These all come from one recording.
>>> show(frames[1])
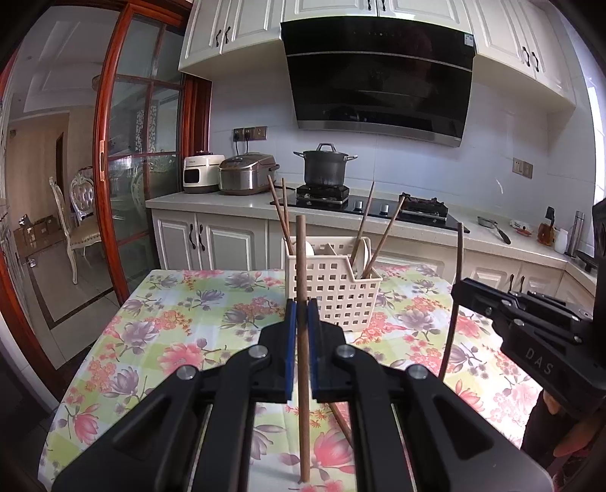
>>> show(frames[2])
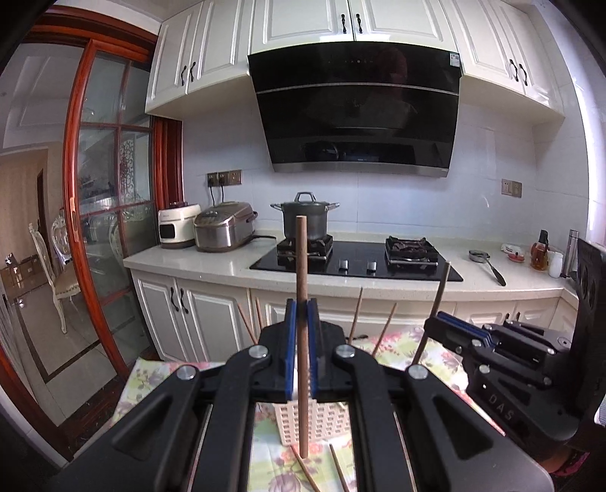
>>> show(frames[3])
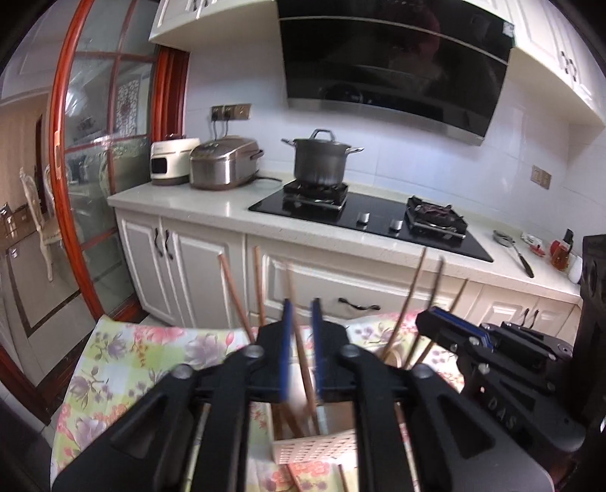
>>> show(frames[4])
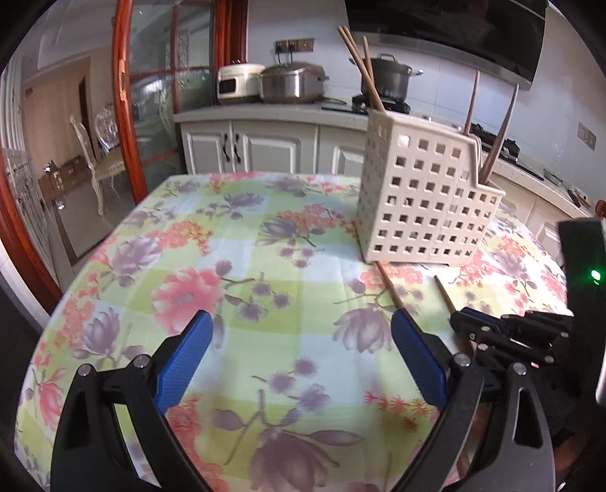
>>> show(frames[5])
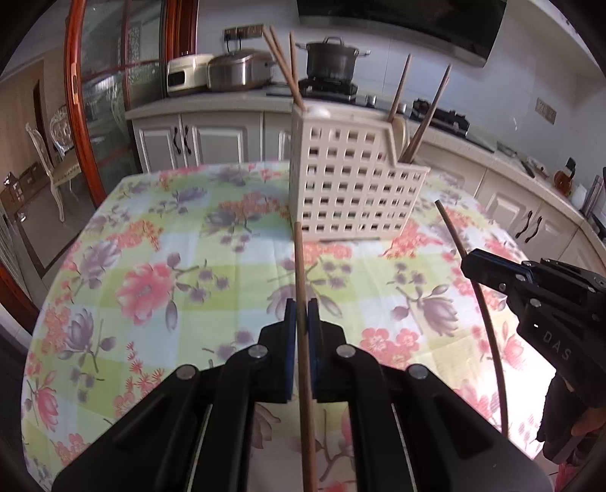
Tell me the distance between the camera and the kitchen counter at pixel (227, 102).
Close to 64.2 cm.
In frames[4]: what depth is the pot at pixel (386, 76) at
The depth is 62.8 cm.
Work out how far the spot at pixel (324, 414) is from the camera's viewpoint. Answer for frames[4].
12.5 cm or so.
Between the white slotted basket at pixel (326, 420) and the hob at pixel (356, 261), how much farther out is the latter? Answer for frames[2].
My estimate is 62.5 cm.
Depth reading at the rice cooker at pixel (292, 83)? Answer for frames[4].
Roughly 80.9 cm.
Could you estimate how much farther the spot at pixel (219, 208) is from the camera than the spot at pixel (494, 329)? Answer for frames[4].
The spot at pixel (219, 208) is farther by 19.8 cm.
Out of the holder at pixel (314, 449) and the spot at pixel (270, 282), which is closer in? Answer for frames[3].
It looks like the holder at pixel (314, 449) is nearer.
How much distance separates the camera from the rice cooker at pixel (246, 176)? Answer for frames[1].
Depth: 109.6 cm.
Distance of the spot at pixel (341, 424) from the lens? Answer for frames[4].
11.9 cm from the camera.
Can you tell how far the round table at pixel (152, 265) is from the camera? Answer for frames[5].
It's roughly 23.0 cm from the lens.
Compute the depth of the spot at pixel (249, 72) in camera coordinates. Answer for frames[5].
The spot at pixel (249, 72) sits about 78.1 cm away.
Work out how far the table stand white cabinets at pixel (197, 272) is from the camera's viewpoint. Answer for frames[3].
82.6 cm.
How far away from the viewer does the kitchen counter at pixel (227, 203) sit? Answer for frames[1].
I'd say 95.6 cm.
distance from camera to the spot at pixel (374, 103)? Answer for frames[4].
It's roughly 18.3 cm from the lens.
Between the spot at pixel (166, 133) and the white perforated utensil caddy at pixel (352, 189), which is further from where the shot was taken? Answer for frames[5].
The spot at pixel (166, 133), I'd say.
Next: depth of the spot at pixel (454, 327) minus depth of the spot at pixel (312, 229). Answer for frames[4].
Around -11.5 cm, I think.
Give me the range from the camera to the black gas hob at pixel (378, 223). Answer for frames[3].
69.5 cm, roughly.
